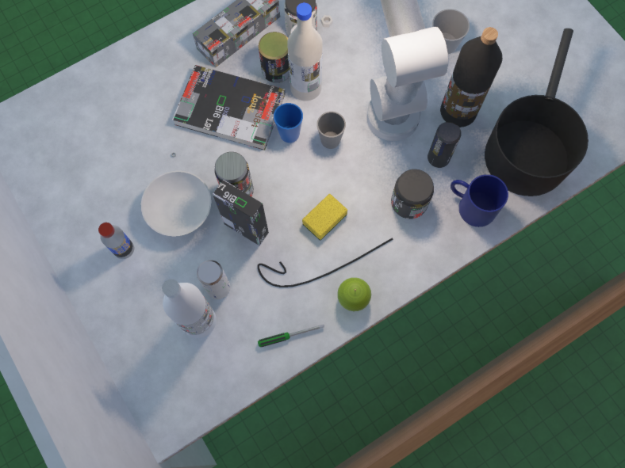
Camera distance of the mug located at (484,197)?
The mug located at (484,197) sits 1.55 m from the camera.
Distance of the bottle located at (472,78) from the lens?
The bottle located at (472,78) sits 1.41 m from the camera.
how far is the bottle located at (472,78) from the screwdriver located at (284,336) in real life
The screwdriver located at (284,336) and the bottle located at (472,78) are 0.67 m apart.
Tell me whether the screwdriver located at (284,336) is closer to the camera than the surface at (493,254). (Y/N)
Y
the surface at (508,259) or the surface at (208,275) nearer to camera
Of the two, the surface at (508,259) and the surface at (208,275), the one nearest the camera is the surface at (208,275).
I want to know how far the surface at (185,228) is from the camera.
From the lens, the surface at (185,228) is about 1.52 m away.
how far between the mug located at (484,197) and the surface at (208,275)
The Euclidean distance from the mug located at (484,197) to the surface at (208,275) measures 0.65 m.
